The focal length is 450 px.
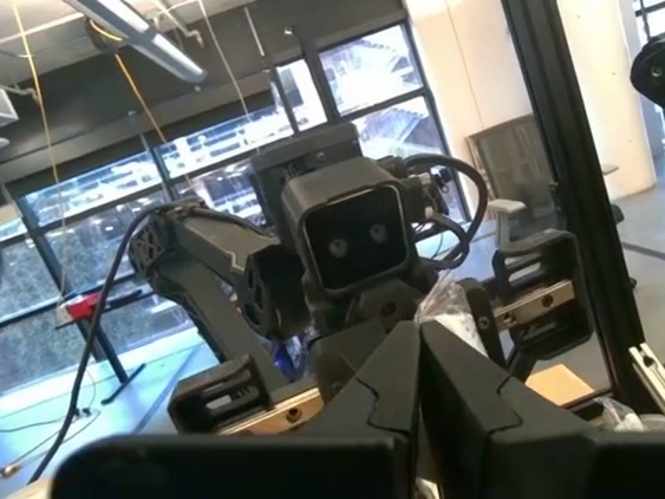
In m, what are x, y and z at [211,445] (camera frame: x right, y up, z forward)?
(-0.009, -0.015, 0.035)

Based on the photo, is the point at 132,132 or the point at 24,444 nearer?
the point at 24,444

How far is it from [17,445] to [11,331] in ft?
5.091

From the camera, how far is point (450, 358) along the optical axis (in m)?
0.081

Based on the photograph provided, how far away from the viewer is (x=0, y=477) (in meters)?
3.319

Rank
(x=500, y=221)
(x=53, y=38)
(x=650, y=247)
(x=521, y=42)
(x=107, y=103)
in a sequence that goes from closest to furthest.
(x=521, y=42)
(x=500, y=221)
(x=650, y=247)
(x=53, y=38)
(x=107, y=103)

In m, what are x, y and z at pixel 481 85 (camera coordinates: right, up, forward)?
(1.403, 1.546, 4.098)

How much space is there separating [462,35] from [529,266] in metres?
4.463

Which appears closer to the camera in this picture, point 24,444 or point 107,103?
point 24,444

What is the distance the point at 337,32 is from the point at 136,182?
2.408 m

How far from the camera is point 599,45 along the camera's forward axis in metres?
3.653

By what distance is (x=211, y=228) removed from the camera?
16.48 inches

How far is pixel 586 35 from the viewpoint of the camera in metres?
3.661

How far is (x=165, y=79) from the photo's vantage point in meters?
4.386

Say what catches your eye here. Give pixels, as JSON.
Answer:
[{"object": "wrapper", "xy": [449, 322]}]

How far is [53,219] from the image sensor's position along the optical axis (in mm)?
4672

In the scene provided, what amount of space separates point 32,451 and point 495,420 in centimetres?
437.9

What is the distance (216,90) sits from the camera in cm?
438.1
